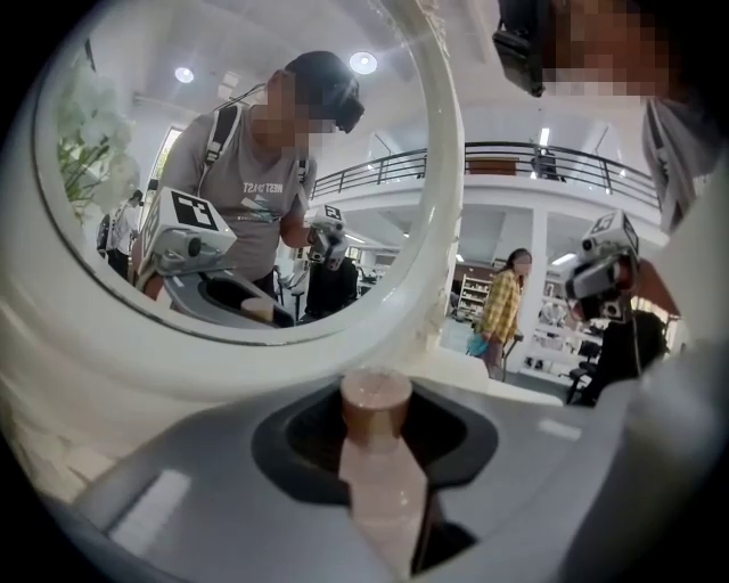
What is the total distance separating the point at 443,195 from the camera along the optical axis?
0.912ft

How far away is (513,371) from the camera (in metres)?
2.021

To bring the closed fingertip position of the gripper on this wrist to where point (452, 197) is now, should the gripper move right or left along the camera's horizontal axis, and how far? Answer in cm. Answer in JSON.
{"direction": "right", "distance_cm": 15.0}

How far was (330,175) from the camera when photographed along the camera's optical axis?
4208 mm

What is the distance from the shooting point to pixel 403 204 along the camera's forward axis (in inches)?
124.79

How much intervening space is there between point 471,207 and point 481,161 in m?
1.030

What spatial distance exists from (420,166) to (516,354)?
12.985 ft

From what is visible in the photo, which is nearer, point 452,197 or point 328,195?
point 452,197

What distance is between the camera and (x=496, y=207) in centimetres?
225.4

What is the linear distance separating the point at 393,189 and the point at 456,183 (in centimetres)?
351.0

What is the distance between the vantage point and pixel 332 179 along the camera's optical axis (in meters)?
4.206

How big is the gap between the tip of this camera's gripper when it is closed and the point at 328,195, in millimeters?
5028

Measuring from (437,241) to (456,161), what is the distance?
186 millimetres

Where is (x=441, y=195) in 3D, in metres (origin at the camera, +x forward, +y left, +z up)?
(0.279, -0.136, 0.178)

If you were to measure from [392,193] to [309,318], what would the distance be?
3.003m

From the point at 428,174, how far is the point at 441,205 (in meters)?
0.075

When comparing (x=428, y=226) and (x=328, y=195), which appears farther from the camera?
(x=328, y=195)

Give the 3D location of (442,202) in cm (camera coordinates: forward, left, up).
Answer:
(27.8, -13.6, 16.3)

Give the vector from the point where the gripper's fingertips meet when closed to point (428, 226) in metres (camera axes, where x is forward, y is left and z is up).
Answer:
(0.158, -0.094, 0.163)

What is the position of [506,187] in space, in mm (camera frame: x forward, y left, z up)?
(2011, -2166, 1634)

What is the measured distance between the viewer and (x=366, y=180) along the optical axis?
3.739 meters

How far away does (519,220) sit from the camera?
94.05 inches

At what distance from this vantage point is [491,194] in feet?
7.179
